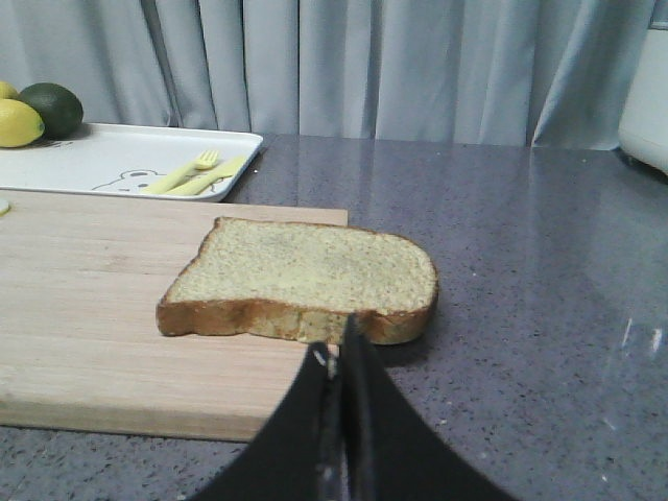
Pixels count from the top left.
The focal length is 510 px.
hey which is further back, point (305, 445) or point (157, 183)
[A] point (305, 445)
[B] point (157, 183)

[B] point (157, 183)

how far away is point (628, 27) from the camera in this shot
[A] 66.7 cm
[B] 32.9 cm
[C] 135.5 cm
[D] 275.2 cm

[A] 66.7 cm

Could you estimate how far point (37, 282) is from the camera?
[A] 51.5 cm
[B] 89.0 cm
[C] 17.2 cm
[D] 29.7 cm

[D] 29.7 cm

What's the camera depth reading for point (63, 210)?
[A] 27.6 cm
[B] 57.7 cm
[C] 39.9 cm
[D] 19.1 cm

[C] 39.9 cm

What depth would a depth sensor at the camera report for point (49, 375)?
[A] 22.6 cm
[B] 43.8 cm
[C] 11.7 cm
[D] 6.0 cm

[A] 22.6 cm

Depth of point (643, 38) from the viewer?
[A] 139.5 cm
[B] 30.7 cm
[C] 65.4 cm

[C] 65.4 cm

I'd like to know the distance between point (157, 183) and point (643, 38).
[A] 33.3 cm
[B] 61.7 cm

[B] 61.7 cm

